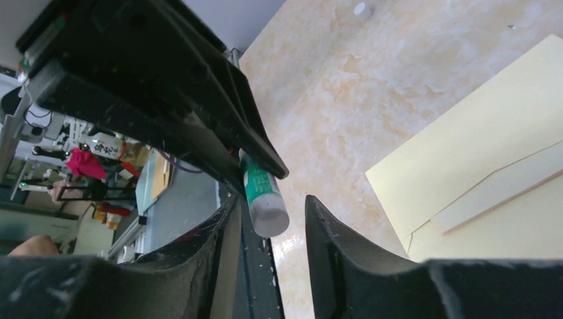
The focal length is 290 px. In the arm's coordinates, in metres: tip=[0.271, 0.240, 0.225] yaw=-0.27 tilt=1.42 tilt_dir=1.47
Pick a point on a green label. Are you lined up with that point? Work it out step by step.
Green label: pixel (261, 184)
Where the gripper would land if lowered vertically: (274, 201)
Error right in the picture ≈ -0.008 m
Error up in the picture ≈ 0.011 m
Picture right, in the arm's axes = (cos(yaw), sin(yaw)) = (cos(-0.27), sin(-0.27)) = (0.964, -0.267)
Picture up, in the arm's axes = (-sin(yaw), cos(yaw)) = (0.267, 0.964)
Move = error right * picture right + error up * picture up = -0.008 * (0.964, -0.267) + 0.011 * (0.267, 0.964) = (-0.005, 0.013) m
Goal = tip + move = (0.271, 0.240) + (-0.005, 0.013) = (0.266, 0.253) m
Length of the move = sqrt((-0.005)^2 + 0.013^2) = 0.014 m
Lined up (within 0.02 m)? 0.014 < 0.02, so yes
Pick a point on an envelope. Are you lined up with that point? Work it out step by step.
Envelope: pixel (499, 129)
Where the gripper would land if lowered vertically: (274, 201)
Error right in the picture ≈ 0.089 m
Error up in the picture ≈ 0.100 m
Picture right, in the arm's axes = (cos(yaw), sin(yaw)) = (cos(-0.27), sin(-0.27)) = (0.964, -0.267)
Picture up, in the arm's axes = (-sin(yaw), cos(yaw)) = (0.267, 0.964)
Move = error right * picture right + error up * picture up = 0.089 * (0.964, -0.267) + 0.100 * (0.267, 0.964) = (0.112, 0.073) m
Goal = tip + move = (0.271, 0.240) + (0.112, 0.073) = (0.383, 0.313) m
Length of the move = sqrt(0.112^2 + 0.073^2) = 0.134 m
Lined up (within 0.02 m)? 0.134 >= 0.02, so no
